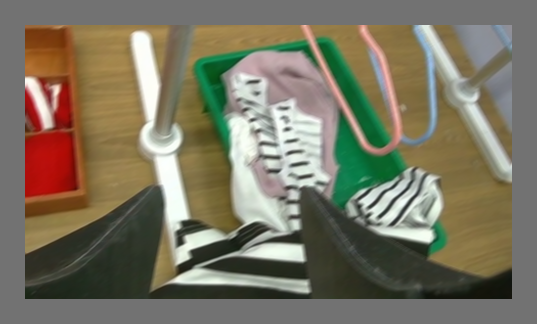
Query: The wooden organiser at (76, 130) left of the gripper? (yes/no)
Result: yes
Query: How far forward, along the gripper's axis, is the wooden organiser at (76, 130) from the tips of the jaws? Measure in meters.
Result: The gripper's remaining advance to be level with the wooden organiser at (76, 130) is 0.25 metres.
